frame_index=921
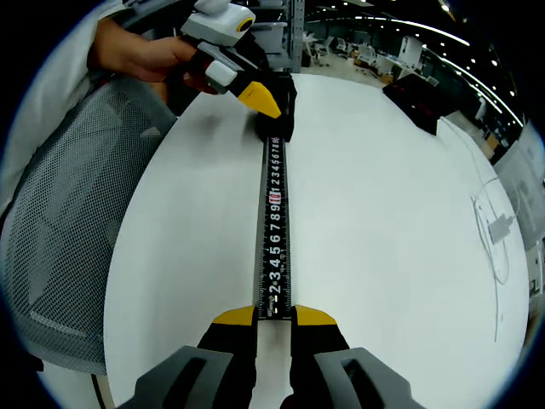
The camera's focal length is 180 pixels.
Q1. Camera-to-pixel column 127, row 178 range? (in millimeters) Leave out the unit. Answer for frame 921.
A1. 213

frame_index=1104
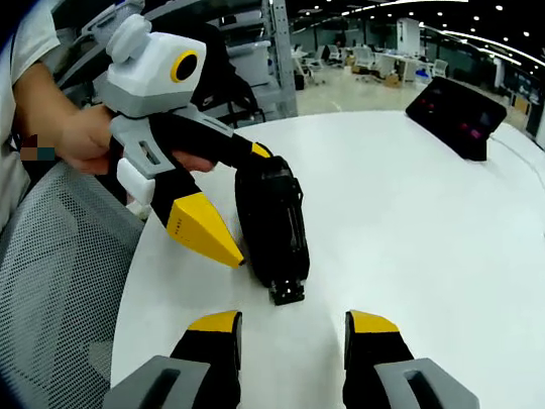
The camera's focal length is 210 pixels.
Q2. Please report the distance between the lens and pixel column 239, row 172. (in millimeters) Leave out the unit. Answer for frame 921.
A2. 202

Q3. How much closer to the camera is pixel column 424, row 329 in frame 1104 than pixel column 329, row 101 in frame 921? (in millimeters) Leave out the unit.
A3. 195

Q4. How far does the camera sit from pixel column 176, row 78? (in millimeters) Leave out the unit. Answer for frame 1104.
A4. 124

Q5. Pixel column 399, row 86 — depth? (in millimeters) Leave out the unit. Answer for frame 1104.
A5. 3015

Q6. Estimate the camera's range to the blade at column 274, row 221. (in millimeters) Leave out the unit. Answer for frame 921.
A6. 156

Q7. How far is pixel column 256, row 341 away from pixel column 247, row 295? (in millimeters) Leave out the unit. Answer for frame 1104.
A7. 45

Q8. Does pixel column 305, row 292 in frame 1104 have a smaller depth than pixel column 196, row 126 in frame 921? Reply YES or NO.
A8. YES

